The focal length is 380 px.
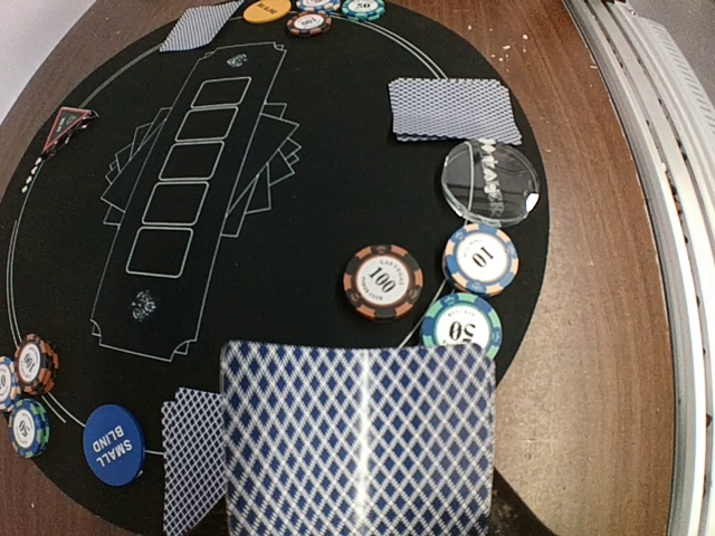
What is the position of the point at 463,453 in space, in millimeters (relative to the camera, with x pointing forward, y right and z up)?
(67, 19, -34)

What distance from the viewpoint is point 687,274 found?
19.1 centimetres

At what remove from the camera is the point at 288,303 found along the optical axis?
7.79 inches

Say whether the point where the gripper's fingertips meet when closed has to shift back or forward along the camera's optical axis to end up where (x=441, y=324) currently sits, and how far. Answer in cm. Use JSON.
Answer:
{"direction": "forward", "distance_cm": 8.7}

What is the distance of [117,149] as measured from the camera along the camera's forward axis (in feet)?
0.82

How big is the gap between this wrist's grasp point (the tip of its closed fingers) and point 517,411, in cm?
11.2

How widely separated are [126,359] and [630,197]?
34.5cm

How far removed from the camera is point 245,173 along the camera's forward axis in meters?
0.23

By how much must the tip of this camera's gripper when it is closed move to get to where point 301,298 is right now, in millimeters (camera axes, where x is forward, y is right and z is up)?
(105, -36, 43)

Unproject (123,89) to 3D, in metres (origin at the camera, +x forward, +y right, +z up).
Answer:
(0.280, -0.236, 0.184)

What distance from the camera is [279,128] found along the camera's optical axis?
24.1 cm

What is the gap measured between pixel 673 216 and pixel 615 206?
5.4 cm

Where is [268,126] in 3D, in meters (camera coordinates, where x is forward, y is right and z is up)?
(0.243, -0.069, 0.107)

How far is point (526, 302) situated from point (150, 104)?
33.0 cm

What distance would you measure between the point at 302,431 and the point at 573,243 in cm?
20.2

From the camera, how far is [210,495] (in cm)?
16.2

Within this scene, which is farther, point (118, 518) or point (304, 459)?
point (118, 518)

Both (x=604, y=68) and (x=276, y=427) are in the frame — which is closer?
(x=276, y=427)

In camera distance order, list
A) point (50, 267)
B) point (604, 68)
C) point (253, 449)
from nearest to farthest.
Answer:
point (253, 449) → point (50, 267) → point (604, 68)

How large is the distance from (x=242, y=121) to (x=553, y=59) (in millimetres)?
267

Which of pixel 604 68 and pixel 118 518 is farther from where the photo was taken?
pixel 604 68

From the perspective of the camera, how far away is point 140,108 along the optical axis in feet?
0.87

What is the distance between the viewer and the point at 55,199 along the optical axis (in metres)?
0.24

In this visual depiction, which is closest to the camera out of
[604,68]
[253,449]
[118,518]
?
[253,449]

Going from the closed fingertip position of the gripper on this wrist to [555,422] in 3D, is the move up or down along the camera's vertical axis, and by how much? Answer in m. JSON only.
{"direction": "down", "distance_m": 0.022}

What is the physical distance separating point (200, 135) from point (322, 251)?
0.457 feet

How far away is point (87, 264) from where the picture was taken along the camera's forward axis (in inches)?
8.46
